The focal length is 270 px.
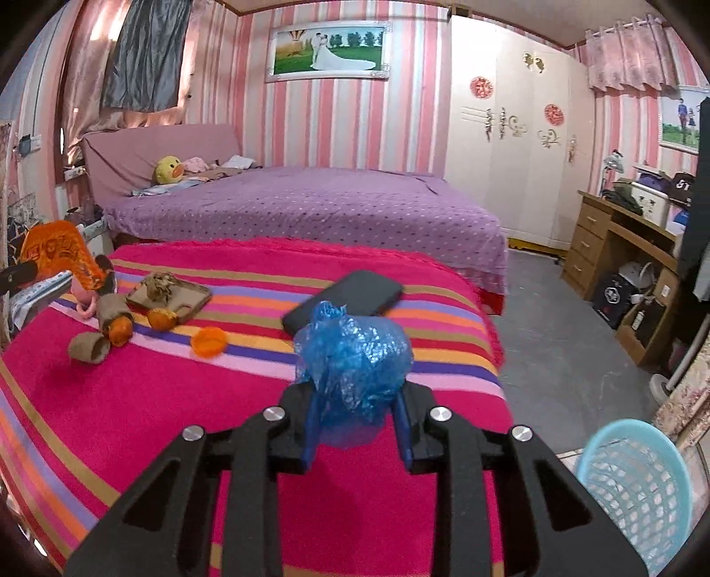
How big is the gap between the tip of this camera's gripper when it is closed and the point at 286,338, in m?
0.177

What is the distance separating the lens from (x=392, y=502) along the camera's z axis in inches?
5.59

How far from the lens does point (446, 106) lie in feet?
6.553

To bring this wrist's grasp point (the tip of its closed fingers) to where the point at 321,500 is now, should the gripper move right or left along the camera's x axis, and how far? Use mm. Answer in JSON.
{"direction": "left", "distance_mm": 24}

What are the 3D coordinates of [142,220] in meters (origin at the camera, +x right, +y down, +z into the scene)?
(-1.100, -0.364, 1.056)

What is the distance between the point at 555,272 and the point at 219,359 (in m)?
2.473

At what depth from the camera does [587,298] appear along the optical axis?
147.4cm

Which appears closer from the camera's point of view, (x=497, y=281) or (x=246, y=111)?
(x=497, y=281)

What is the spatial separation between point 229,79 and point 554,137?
3500mm

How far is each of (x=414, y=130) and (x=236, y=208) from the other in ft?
7.363

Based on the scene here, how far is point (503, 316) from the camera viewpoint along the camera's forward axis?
4.208 ft

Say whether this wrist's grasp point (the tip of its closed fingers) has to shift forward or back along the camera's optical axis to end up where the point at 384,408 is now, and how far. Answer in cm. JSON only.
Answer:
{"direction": "back", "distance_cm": 3.8}

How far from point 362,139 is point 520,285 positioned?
209.8cm

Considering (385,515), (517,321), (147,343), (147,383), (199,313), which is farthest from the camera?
(517,321)

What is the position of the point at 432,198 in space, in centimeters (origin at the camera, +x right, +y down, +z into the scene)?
(34.9, -42.6, 116.5)

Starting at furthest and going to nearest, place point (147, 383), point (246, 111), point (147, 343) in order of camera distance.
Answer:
point (246, 111), point (147, 343), point (147, 383)

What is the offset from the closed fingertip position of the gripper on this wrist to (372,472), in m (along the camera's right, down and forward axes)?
(0.011, 0.092, 0.034)

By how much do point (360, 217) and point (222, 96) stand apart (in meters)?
2.767

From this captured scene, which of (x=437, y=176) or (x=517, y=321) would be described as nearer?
(x=517, y=321)

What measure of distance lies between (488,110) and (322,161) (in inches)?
70.46

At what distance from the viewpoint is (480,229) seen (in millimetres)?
930

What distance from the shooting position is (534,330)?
1.170m

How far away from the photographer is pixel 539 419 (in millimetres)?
715

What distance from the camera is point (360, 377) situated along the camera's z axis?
0.089m

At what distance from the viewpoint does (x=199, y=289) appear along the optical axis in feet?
1.155

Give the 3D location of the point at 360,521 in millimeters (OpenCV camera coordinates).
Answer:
(3, 147, 129)

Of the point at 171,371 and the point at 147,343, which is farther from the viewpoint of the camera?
the point at 147,343
